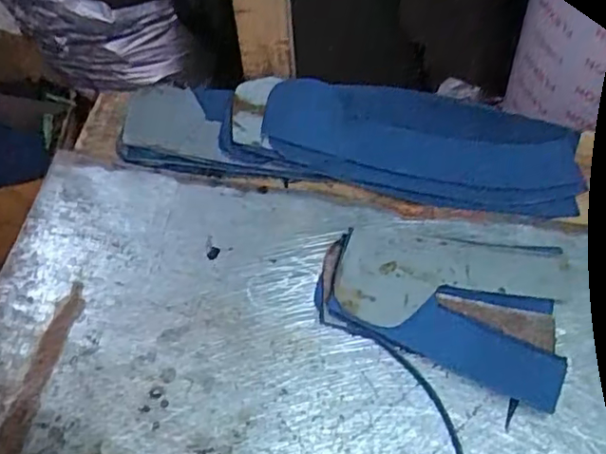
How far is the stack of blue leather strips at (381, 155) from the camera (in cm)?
43.0
